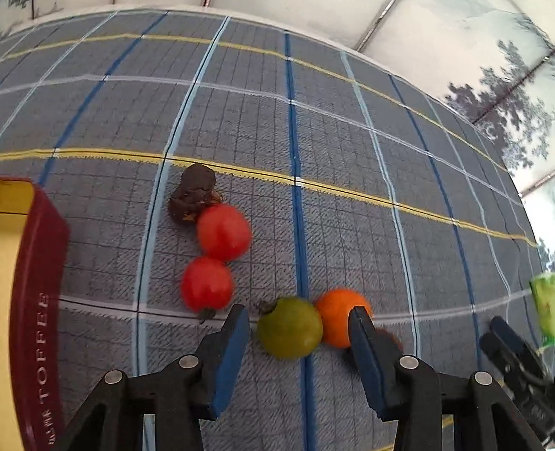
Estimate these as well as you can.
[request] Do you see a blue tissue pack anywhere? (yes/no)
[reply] No
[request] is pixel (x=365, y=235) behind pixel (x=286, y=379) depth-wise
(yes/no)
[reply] Yes
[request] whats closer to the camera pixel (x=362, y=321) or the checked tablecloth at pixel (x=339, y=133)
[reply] Pixel (x=362, y=321)
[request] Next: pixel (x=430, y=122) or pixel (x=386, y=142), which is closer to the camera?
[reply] Pixel (x=386, y=142)
